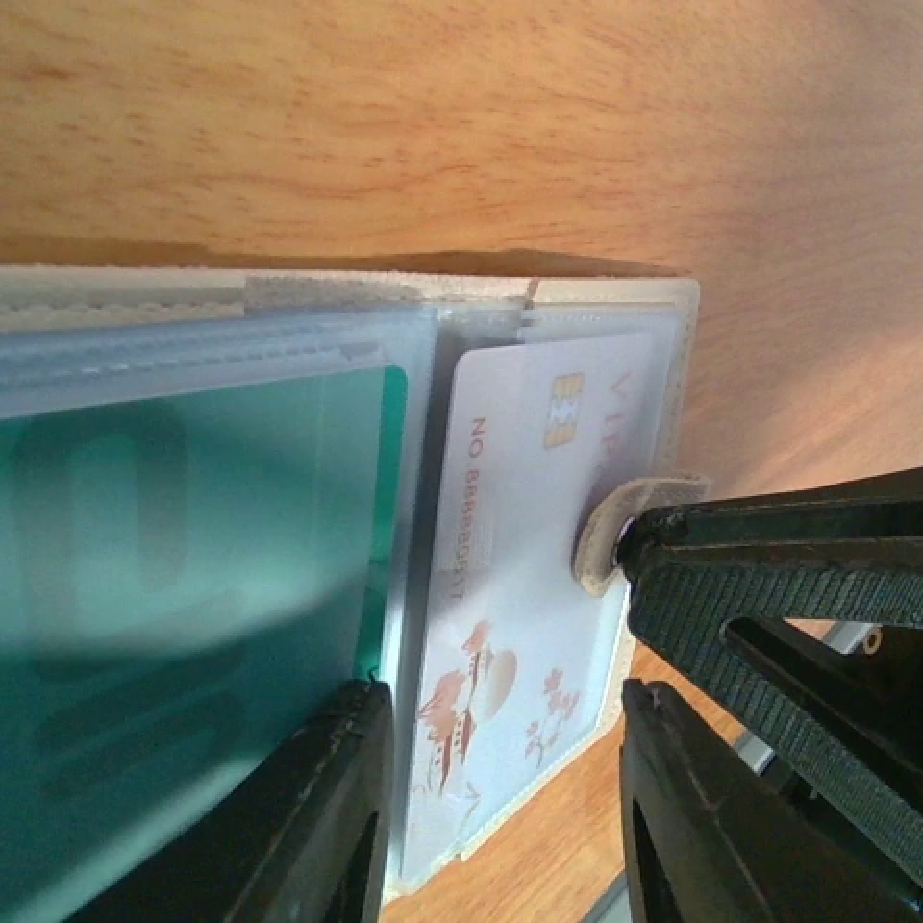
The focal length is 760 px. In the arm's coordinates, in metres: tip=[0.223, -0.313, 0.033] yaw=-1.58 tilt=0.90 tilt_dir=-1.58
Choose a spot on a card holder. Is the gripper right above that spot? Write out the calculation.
Card holder: at (168, 475)
Where the gripper would land: (506, 722)
Offset right in the picture ≈ -0.029 m
Offset up in the picture ≈ 0.043 m
Picture right, in the arm's axes = (cos(yaw), sin(yaw)) = (cos(-1.58), sin(-1.58)) = (-0.009, -1.000)
Picture up, in the arm's axes = (-sin(yaw), cos(yaw)) = (1.000, -0.009)
Move = offset right × picture right + offset up × picture up = -0.029 × (-0.009, -1.000) + 0.043 × (1.000, -0.009) = (0.043, 0.029) m
Goal = tip + move = (0.223, -0.313) + (0.043, 0.029) = (0.266, -0.284) m
Length of the move = √(0.043² + 0.029²) = 0.052 m
Lined up (within 0.02 m)? 0.052 ≥ 0.02, so no
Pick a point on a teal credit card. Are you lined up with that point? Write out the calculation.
Teal credit card: at (137, 585)
Where the gripper would land: (506, 722)
Offset right in the picture ≈ -0.034 m
Offset up in the picture ≈ 0.034 m
Picture right, in the arm's axes = (cos(yaw), sin(yaw)) = (cos(-1.58), sin(-1.58)) = (-0.009, -1.000)
Picture up, in the arm's axes = (-sin(yaw), cos(yaw)) = (1.000, -0.009)
Move = offset right × picture right + offset up × picture up = -0.034 × (-0.009, -1.000) + 0.034 × (1.000, -0.009) = (0.034, 0.034) m
Goal = tip + move = (0.223, -0.313) + (0.034, 0.034) = (0.257, -0.279) m
Length of the move = √(0.034² + 0.034²) = 0.048 m
Lined up (within 0.02 m)? 0.048 ≥ 0.02, so no
